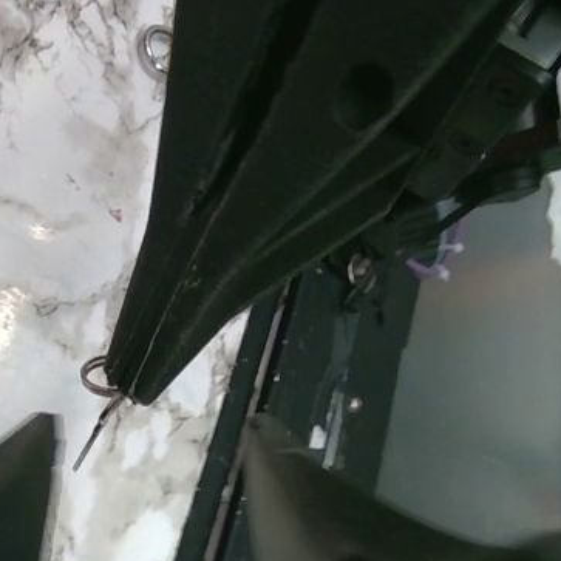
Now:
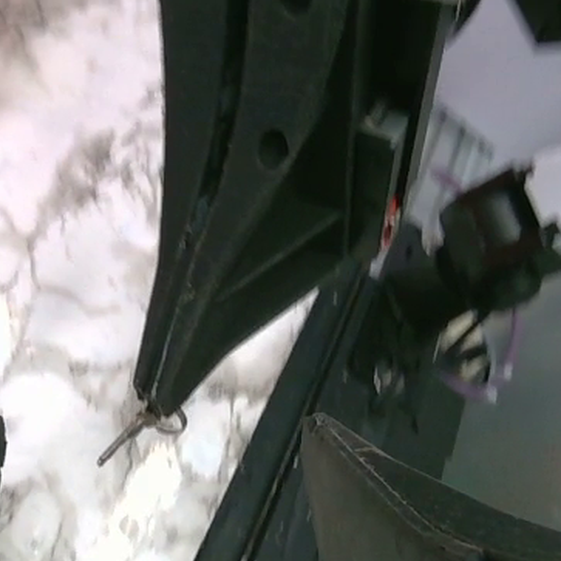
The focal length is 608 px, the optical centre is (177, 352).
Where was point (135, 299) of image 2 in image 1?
[102, 200]
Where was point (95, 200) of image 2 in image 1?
[34, 48]
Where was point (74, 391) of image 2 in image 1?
[46, 339]
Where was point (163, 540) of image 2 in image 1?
[158, 494]
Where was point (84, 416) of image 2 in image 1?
[61, 369]
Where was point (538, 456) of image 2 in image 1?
[471, 328]
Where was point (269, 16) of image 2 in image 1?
moved
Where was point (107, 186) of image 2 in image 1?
[47, 23]
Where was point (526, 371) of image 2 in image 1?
[468, 239]
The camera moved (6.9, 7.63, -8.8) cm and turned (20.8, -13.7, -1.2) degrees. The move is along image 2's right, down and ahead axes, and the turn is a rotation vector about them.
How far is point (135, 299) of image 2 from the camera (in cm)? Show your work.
In image 1: (102, 200)
Lens distortion: small
Corrected for the turn = (102, 200) rotated by (-20.8, 13.7, 1.2) degrees = (251, 425)
Shift in y = 425 - 299 = 126 px
Pixels from centre = 425 - 352 = 73 px
Depth = (focal length * move down - pixels from centre * move ahead) / shift = (608 * 7.63 - 73 * (-8.8)) / 126 = (4639.04 - (-642.4)) / 126 = 5281.44 / 126 = 41.9 cm
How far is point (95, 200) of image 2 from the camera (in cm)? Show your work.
In image 1: (34, 48)
Lens distortion: small
Corrected for the turn = (34, 48) rotated by (-20.8, 13.7, 1.2) degrees = (194, 294)
Shift in x = 194 - 95 = 99 px
Pixels from centre = 194 - 177 = 17 px
Depth = (focal length * move right - pixels from centre * move ahead) / shift = (608 * 6.9 - 17 * (-8.8)) / 99 = (4195.2 - (-149.6)) / 99 = 4344.8 / 99 = 43.9 cm
